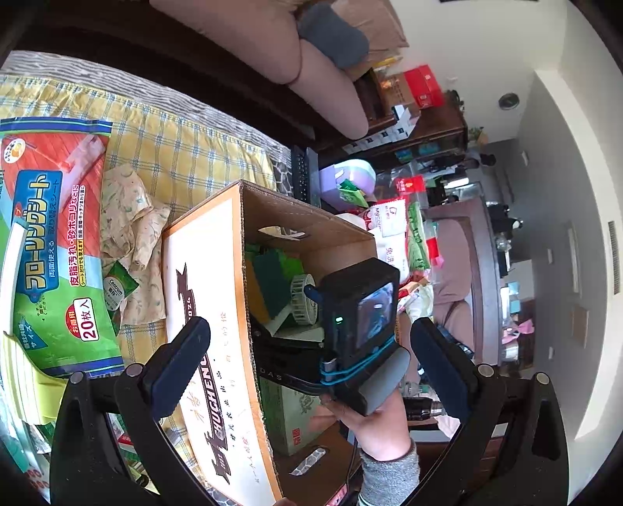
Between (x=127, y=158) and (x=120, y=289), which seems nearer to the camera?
(x=120, y=289)

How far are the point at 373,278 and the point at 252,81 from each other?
35.04 inches

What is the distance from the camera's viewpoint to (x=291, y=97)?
2.788ft

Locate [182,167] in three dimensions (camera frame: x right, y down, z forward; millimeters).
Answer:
(-171, -112, 276)

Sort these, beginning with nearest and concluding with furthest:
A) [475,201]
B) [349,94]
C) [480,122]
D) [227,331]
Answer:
[227,331]
[349,94]
[475,201]
[480,122]

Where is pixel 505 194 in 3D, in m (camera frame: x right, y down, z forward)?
(3.032, -0.878, 2.735)

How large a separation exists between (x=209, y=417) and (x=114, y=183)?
9.71 inches

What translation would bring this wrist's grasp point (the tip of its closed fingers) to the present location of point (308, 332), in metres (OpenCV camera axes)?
(-0.002, 0.084, 0.204)

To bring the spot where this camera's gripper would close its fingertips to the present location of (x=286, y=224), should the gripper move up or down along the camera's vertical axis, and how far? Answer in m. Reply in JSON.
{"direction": "up", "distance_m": 0.065}

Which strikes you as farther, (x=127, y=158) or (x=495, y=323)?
(x=495, y=323)

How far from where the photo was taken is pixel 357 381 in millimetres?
167

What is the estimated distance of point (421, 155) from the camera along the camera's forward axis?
229.6cm

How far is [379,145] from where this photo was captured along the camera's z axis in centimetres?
202.6

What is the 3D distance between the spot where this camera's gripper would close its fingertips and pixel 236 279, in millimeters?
55

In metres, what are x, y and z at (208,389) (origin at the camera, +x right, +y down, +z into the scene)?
(-0.087, 0.119, 0.169)

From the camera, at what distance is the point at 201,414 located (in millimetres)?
176

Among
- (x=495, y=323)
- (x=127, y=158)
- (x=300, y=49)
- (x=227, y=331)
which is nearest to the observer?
(x=227, y=331)

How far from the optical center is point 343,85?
1.008 m

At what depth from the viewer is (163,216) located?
8.64 inches

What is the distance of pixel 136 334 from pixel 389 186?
69.7 centimetres

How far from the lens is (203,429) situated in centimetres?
17.5

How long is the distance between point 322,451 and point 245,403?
0.831 feet

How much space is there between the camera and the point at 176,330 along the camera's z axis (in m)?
0.206

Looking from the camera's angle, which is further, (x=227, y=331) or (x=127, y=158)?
(x=127, y=158)

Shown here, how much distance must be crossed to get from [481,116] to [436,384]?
3334 mm

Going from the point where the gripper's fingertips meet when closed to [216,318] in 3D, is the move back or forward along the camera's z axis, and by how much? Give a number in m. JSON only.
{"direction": "forward", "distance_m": 0.033}

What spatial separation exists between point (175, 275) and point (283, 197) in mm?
132
